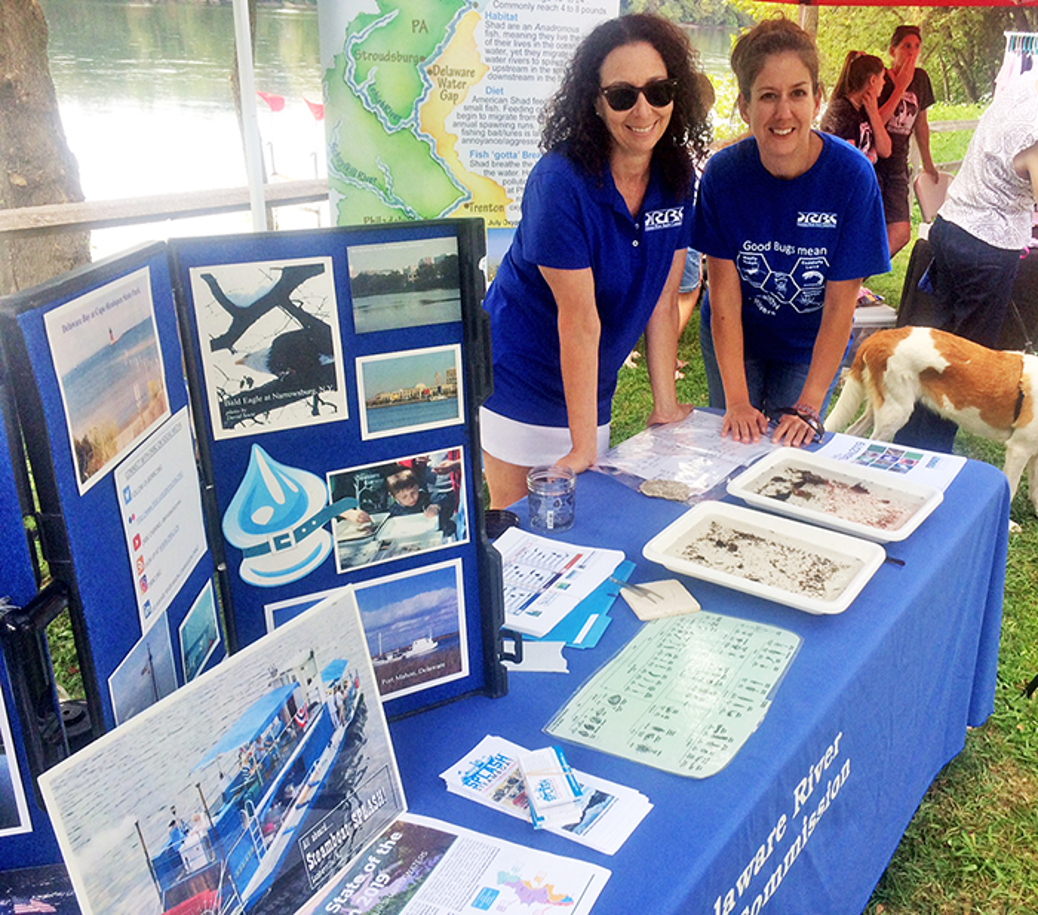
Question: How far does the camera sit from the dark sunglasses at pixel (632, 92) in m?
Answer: 2.5 m

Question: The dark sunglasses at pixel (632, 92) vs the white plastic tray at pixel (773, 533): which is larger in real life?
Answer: the white plastic tray

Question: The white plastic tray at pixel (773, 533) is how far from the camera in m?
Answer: 2.4 m

